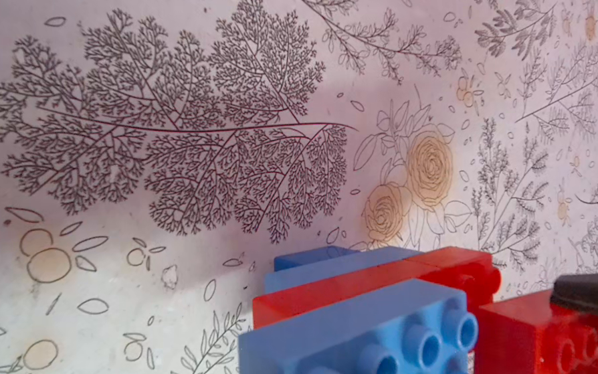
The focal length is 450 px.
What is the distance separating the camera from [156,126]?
15.6cm

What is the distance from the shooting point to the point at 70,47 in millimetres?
140

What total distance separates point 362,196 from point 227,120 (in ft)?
0.249

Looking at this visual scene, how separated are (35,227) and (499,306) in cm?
14.0

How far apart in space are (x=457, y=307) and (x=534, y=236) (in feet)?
0.757

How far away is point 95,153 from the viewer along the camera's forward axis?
14.6 cm

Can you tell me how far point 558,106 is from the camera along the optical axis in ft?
1.070

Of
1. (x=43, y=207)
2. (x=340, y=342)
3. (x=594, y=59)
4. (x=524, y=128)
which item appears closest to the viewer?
(x=340, y=342)

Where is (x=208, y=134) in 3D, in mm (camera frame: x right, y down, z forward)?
(-33, -19, 167)

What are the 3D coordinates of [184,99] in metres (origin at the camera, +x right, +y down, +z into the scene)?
(-0.041, -0.030, 0.162)

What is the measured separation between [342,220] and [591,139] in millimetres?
277

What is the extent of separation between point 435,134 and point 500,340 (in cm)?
13.4

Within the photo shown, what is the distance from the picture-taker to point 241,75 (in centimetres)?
17.4

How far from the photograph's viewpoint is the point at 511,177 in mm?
290

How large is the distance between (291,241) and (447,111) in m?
0.122

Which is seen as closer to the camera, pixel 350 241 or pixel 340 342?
pixel 340 342

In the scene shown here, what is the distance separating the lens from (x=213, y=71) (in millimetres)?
167

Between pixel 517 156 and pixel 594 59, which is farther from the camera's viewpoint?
pixel 594 59

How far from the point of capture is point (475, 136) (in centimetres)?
26.4

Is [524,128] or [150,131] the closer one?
[150,131]

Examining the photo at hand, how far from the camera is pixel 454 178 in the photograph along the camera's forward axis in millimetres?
254

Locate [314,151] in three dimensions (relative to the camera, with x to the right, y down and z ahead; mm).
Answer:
(7, -15, 196)

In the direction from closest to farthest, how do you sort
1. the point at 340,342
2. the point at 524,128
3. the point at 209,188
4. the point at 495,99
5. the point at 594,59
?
the point at 340,342, the point at 209,188, the point at 495,99, the point at 524,128, the point at 594,59
